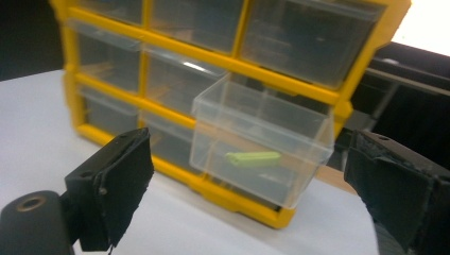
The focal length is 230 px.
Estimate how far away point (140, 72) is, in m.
0.315
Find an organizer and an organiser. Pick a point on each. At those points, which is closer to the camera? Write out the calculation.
Organizer: pixel (257, 62), depth: about 25.7 cm
Organiser: pixel (263, 143), depth: about 19.4 cm
Depths: 19.4 < 25.7
Closer: organiser
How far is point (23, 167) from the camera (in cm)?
33.3
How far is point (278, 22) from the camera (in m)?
0.233
